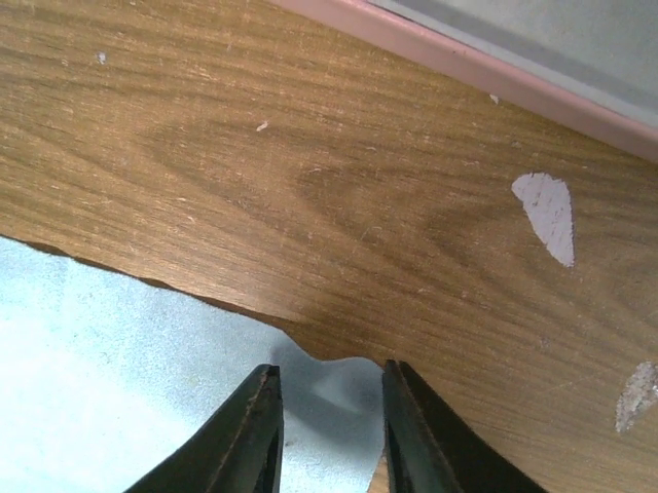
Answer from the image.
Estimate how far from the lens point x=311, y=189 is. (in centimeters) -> 8.9 centimeters
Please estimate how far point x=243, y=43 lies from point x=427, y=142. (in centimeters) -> 4.5 centimeters
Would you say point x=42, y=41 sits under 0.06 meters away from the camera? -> no
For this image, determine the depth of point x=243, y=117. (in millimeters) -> 88 millimeters
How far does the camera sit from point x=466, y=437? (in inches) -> 2.4 inches
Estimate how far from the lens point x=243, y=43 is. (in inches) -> 3.4 inches
